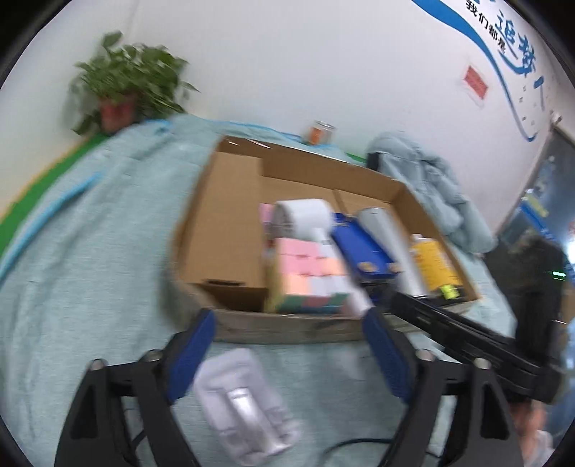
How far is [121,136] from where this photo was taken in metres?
0.389

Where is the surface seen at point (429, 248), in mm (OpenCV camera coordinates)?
(214, -1, 285)

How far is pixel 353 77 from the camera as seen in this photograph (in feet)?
2.151

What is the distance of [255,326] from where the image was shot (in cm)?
17.7

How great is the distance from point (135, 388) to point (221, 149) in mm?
422

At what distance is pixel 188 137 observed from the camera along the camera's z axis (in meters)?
0.547

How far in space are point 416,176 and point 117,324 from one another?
0.690 m

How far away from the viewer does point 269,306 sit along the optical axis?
0.184m

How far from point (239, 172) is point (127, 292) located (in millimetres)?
224

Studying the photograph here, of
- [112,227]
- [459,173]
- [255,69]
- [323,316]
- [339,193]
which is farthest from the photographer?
[459,173]

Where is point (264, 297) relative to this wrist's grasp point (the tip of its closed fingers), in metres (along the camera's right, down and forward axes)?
(-0.020, 0.009, 0.063)

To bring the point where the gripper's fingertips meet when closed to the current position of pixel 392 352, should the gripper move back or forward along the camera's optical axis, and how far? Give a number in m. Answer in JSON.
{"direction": "back", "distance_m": 0.055}

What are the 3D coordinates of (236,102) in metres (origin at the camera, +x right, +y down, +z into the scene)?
(-0.192, -0.553, 0.691)

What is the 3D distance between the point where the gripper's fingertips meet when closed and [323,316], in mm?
66

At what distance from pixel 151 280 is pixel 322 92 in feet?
2.818

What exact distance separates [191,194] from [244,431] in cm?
24.7

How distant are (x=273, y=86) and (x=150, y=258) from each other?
2.493ft

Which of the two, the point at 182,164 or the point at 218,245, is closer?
the point at 218,245

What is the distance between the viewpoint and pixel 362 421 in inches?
6.79

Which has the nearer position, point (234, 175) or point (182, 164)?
point (234, 175)

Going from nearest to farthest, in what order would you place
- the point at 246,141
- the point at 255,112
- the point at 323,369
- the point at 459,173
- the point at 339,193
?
the point at 323,369, the point at 246,141, the point at 339,193, the point at 255,112, the point at 459,173

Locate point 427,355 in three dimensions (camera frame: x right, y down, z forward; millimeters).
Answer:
(54, 42, 66)

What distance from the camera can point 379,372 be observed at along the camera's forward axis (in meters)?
0.220

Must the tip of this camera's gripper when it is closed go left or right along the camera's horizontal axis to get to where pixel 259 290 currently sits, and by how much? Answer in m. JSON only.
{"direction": "left", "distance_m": 0.024}

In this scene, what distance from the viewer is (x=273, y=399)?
16.7cm

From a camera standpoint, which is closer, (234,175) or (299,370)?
(299,370)

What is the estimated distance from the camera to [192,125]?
0.585m
